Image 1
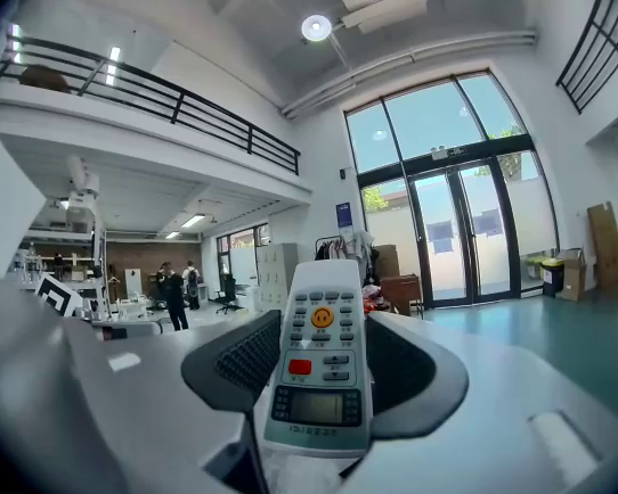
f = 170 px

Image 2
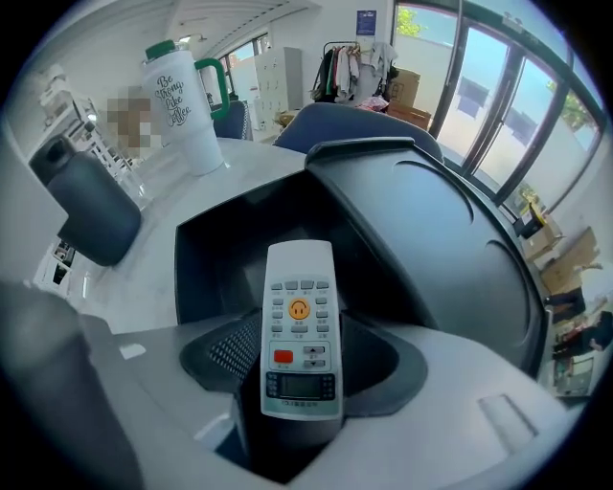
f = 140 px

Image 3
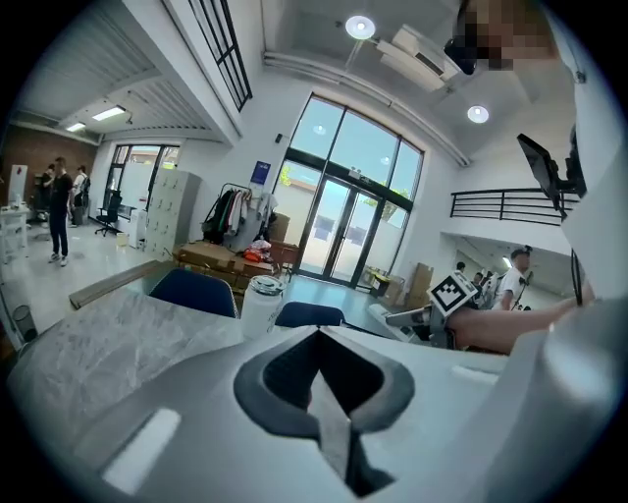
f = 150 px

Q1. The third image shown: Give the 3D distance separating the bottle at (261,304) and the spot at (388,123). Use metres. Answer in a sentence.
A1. The 3D distance between the bottle at (261,304) and the spot at (388,123) comes to 4.55 m.

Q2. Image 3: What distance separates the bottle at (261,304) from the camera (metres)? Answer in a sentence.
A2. The picture puts the bottle at (261,304) at a depth of 0.34 m.

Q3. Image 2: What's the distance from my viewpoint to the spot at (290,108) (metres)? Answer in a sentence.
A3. The z-distance from the camera to the spot at (290,108) is 1.53 m.

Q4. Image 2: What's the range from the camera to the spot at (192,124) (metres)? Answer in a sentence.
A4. The spot at (192,124) is at a depth of 0.27 m.

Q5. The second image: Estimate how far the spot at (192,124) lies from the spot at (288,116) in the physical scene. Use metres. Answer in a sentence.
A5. A string stretched from the spot at (288,116) to the spot at (192,124) would measure 1.61 m.

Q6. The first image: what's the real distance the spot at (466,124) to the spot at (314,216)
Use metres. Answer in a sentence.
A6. The real-world distance between the spot at (466,124) and the spot at (314,216) is approximately 3.39 m.

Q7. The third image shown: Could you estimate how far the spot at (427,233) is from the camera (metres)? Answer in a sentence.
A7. The distance from the camera to the spot at (427,233) comes out to 3.35 m.

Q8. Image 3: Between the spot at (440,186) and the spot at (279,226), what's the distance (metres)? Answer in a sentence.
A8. The 3D distance between the spot at (440,186) and the spot at (279,226) comes to 4.32 m.

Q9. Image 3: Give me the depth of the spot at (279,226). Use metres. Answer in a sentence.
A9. The spot at (279,226) has a depth from the camera of 2.89 m.

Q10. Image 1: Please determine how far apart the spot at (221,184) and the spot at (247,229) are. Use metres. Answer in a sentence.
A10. The real-world distance between the spot at (221,184) and the spot at (247,229) is approximately 3.03 m.

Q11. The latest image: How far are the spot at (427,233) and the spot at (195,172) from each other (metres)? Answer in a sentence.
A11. The distance of the spot at (427,233) from the spot at (195,172) is about 5.60 m.

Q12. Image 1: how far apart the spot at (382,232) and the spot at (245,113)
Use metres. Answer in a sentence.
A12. Going straight from the spot at (382,232) to the spot at (245,113) covers 3.36 m.

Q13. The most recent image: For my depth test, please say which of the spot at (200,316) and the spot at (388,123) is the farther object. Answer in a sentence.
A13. As for the spot at (200,316) and the spot at (388,123), the farther away is the spot at (388,123).

